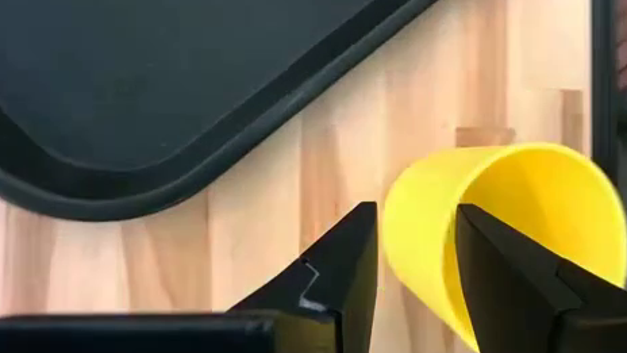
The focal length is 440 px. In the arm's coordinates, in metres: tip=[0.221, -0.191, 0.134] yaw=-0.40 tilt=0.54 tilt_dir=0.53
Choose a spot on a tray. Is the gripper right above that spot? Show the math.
Tray: pixel (156, 19)
Spot straight below the gripper: (310, 196)
Gap right in the image ≈ -0.083 m
Gap up in the image ≈ 0.094 m
Image right, in the arm's axes = (cos(yaw), sin(yaw)) = (cos(-0.40), sin(-0.40)) = (0.921, -0.389)
Image up, in the arm's axes = (-sin(yaw), cos(yaw)) = (0.389, 0.921)
Move = gap right × image right + gap up × image up = -0.083 × (0.921, -0.389) + 0.094 × (0.389, 0.921) = (-0.040, 0.119) m
New position = tip + move = (0.221, -0.191) + (-0.040, 0.119) = (0.181, -0.072) m
Distance to move = √((-0.040)² + 0.119²) = 0.126 m
Lined up (within 0.02 m)? 0.126 ≥ 0.02, so no
